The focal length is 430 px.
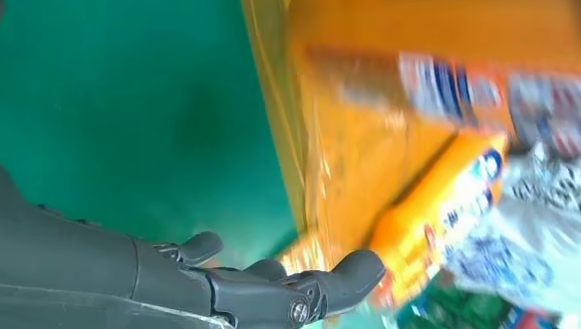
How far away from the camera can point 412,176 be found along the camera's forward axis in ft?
1.988

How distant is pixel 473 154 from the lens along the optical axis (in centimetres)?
58.5

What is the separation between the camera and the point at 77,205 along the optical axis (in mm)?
258

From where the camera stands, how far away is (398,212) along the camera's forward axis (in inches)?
21.90

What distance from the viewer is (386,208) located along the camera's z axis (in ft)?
1.910

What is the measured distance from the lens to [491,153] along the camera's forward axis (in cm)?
59.8
